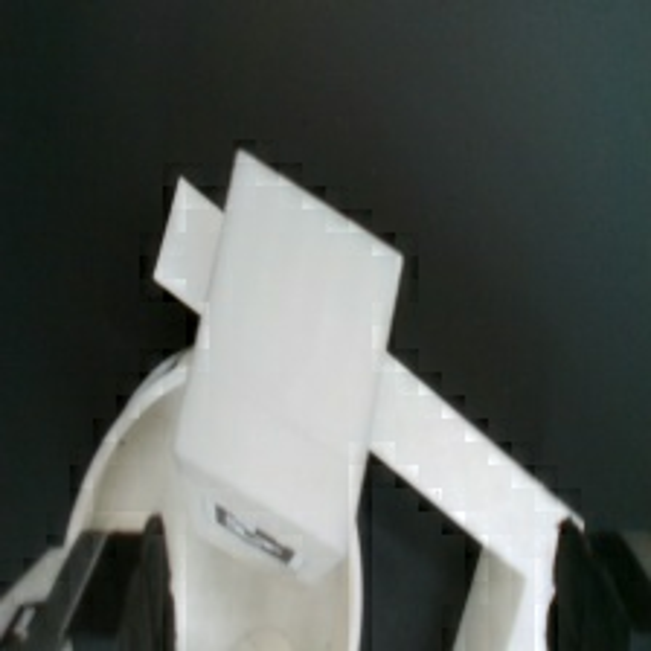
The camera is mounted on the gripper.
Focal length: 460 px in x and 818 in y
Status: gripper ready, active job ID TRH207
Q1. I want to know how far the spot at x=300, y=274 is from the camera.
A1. roughly 8.8 cm

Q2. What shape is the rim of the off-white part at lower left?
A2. The rim is curved, like an arch.

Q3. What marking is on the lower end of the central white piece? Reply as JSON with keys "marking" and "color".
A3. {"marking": "small rectangular patch", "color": "dark and white"}

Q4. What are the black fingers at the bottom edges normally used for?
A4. They are used to grip and hold objects.

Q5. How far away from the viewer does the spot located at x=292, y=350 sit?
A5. roughly 8.7 cm

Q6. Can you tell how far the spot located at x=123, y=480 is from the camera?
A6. roughly 16.4 cm

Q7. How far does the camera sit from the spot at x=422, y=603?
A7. roughly 20.4 cm

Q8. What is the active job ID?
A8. TRH207

